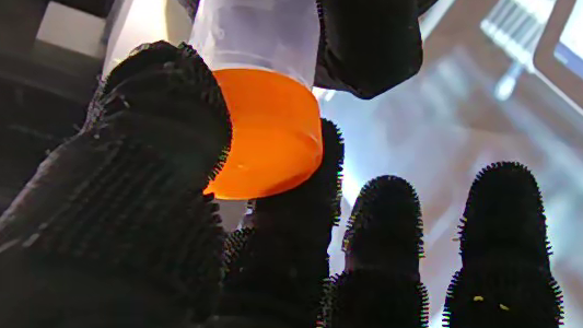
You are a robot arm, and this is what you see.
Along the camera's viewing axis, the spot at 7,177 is 3065 mm out.
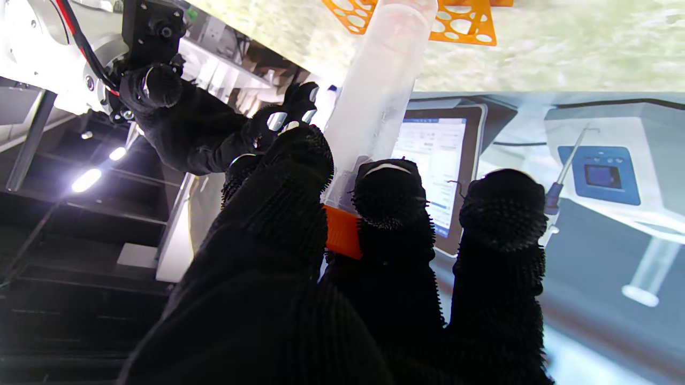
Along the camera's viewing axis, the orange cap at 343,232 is 121 mm out.
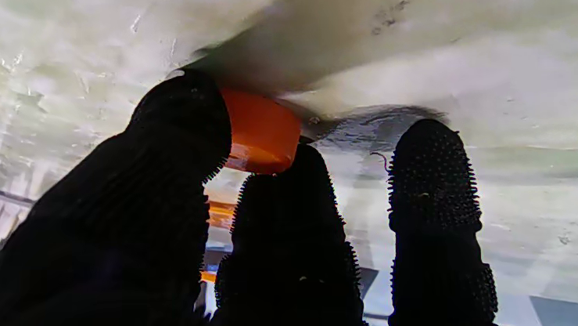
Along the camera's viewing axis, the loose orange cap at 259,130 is 111 mm out.
